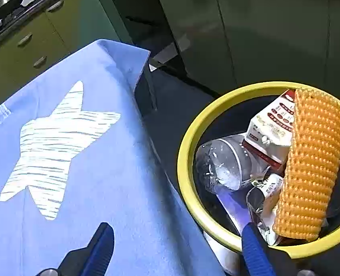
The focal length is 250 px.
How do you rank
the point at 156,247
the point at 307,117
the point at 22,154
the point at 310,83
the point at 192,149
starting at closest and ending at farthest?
the point at 156,247, the point at 307,117, the point at 192,149, the point at 22,154, the point at 310,83

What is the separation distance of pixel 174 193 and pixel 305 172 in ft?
0.453

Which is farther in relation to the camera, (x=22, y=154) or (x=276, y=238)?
(x=22, y=154)

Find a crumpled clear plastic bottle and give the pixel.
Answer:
[219,165]

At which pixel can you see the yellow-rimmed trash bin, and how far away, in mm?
[186, 153], 289 mm

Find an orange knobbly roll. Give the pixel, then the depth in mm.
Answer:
[313,168], 198 mm

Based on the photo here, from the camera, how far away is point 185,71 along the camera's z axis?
1.391 m

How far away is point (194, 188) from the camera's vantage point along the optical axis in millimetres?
263

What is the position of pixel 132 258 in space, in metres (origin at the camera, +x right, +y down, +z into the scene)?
(-0.032, 0.097, 0.182)

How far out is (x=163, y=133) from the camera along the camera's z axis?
50.70 inches

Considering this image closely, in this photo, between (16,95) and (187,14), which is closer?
(16,95)

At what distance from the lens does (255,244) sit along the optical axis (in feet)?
0.315

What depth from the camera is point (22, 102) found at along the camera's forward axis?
1.420 ft

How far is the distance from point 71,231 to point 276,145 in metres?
0.221

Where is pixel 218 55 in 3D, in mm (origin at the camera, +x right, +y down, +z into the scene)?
(203, -356, 995)

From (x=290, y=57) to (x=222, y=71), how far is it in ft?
1.389

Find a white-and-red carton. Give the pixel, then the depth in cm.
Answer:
[271,132], 23.4 cm

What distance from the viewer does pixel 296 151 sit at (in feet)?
0.674

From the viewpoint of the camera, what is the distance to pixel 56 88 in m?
0.410

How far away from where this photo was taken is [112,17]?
1.693 meters

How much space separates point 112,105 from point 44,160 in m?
0.118
